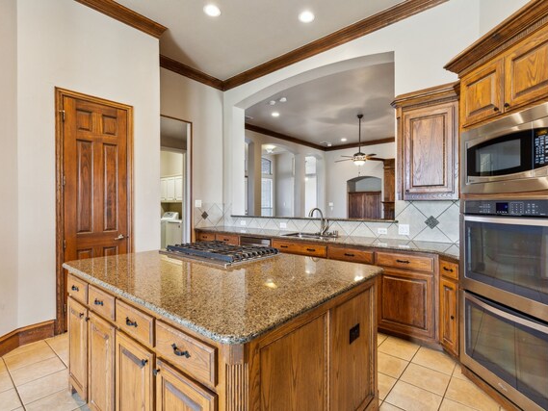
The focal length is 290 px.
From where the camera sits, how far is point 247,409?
2.98 ft

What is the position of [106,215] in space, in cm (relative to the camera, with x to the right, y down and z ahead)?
(-173, 10, 315)

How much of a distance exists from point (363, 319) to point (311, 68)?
10.6 feet

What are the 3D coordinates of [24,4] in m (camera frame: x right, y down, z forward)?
(-2.16, -1.75, 2.67)

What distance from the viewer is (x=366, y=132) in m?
7.87

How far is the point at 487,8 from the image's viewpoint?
8.06 ft

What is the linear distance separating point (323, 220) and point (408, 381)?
196 cm

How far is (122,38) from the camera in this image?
3.24 meters

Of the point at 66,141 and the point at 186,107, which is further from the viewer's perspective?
the point at 186,107

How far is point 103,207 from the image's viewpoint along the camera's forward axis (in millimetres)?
3129

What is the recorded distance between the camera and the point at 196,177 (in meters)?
4.61

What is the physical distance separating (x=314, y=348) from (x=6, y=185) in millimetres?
2827

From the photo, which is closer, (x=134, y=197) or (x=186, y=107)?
(x=134, y=197)

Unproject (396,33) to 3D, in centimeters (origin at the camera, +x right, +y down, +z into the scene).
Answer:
(130, -182, 306)

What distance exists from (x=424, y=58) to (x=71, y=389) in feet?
13.1

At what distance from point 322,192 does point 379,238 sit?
6568 mm

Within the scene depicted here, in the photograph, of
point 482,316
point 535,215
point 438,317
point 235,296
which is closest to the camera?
point 235,296

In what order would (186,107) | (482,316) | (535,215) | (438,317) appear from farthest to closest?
1. (186,107)
2. (438,317)
3. (482,316)
4. (535,215)

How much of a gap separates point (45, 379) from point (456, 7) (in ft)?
15.0

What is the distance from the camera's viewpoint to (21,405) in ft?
6.31

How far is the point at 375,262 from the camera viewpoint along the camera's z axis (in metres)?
2.71

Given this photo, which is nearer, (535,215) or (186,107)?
(535,215)

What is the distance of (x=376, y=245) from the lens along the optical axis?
2.69m
